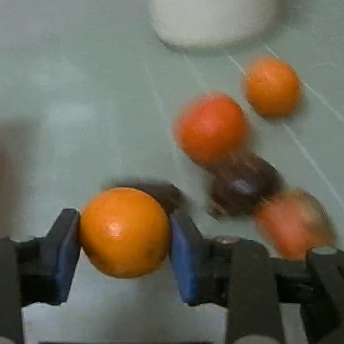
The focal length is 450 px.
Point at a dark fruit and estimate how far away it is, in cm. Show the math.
Pixel: (244, 184)
Edge pixels: (209, 202), (275, 169)
Size in pixels = sqrt((275 - 209)**2 + (202 - 169)**2) = 74 px
True size ~ 3.5 cm
Distance = focal length * true size / size in pixels = 450 * 3.5 / 74 = 21.3 cm
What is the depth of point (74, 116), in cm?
34.5
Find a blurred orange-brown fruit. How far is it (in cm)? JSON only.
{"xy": [295, 222], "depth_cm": 16.2}
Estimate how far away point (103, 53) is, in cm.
46.4
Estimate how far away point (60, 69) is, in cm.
44.9
